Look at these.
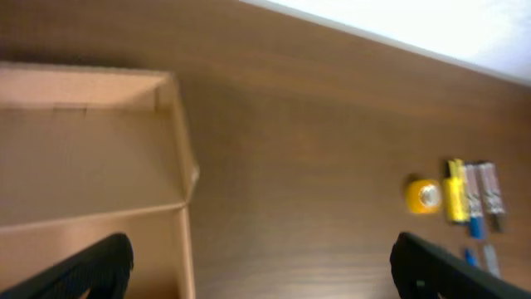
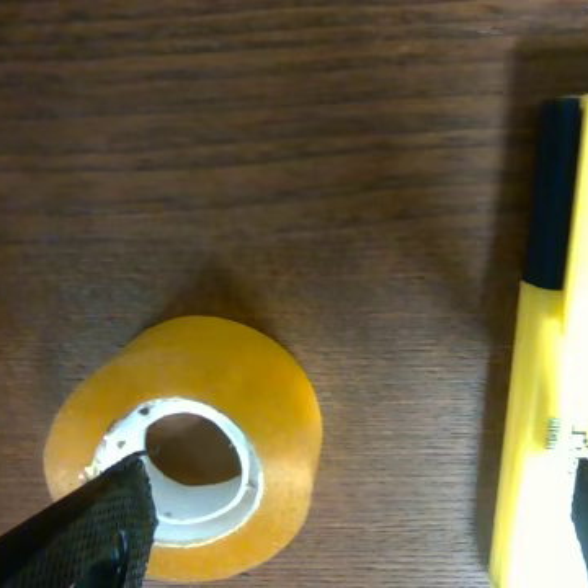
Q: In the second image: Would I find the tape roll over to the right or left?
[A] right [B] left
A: B
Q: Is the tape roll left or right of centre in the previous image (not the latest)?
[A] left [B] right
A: B
